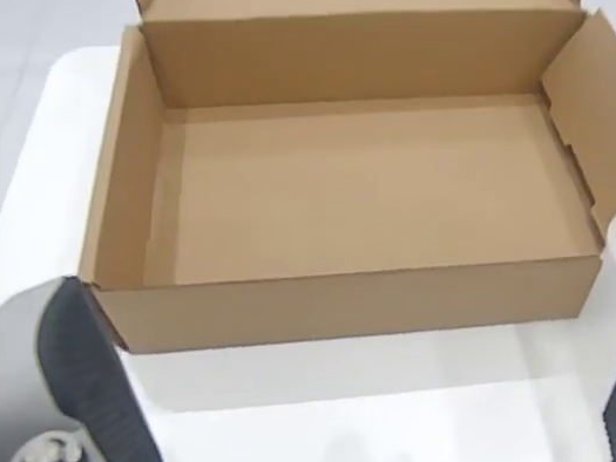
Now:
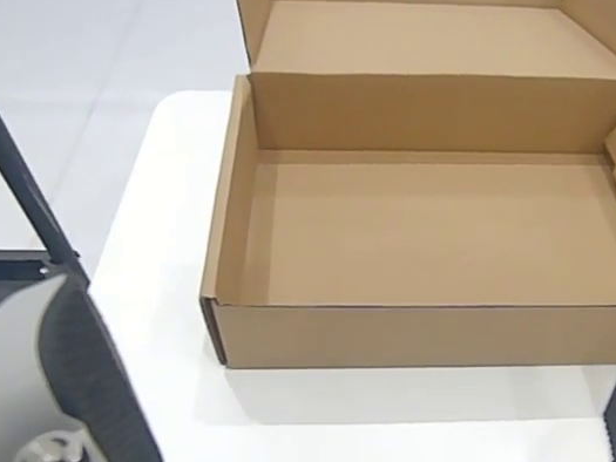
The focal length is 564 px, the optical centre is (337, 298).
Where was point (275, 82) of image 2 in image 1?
[172, 32]
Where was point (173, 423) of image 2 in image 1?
hidden
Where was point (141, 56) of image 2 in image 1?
[73, 14]
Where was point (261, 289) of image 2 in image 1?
[167, 264]
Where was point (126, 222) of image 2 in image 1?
[24, 200]
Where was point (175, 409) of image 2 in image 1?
hidden
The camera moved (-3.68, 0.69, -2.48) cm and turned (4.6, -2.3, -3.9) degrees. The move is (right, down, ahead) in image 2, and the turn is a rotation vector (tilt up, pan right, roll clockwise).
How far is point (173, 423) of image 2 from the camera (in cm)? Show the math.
Same point in image 1: hidden, so can't triangulate
Depth by eye ≈ 31.7 cm
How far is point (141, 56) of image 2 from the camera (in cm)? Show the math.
Same point in image 1: (73, 14)
Lens distortion: too large to triangulate
Depth by eye ≈ 149.2 cm
